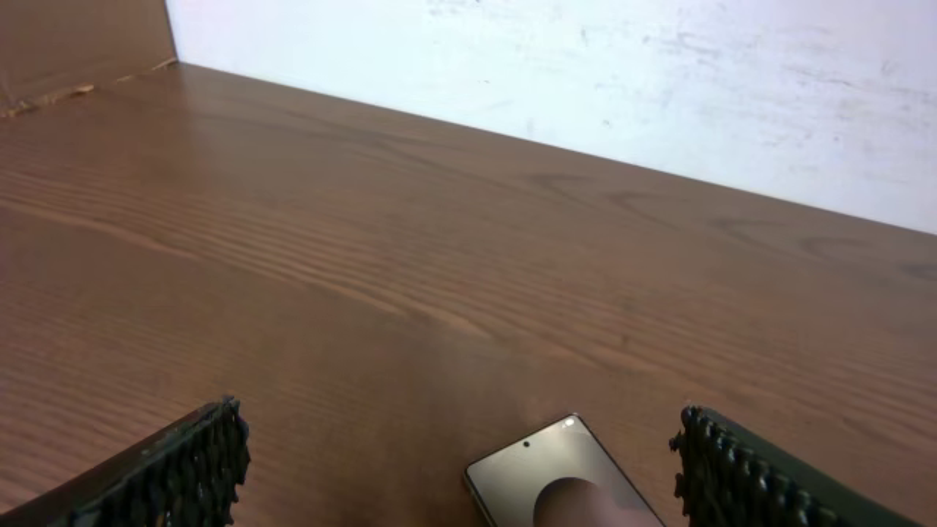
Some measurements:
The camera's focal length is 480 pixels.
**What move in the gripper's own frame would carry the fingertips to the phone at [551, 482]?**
1.6 in right, 5.3 in down, 3.9 in forward

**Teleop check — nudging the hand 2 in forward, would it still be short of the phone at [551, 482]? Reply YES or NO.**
YES

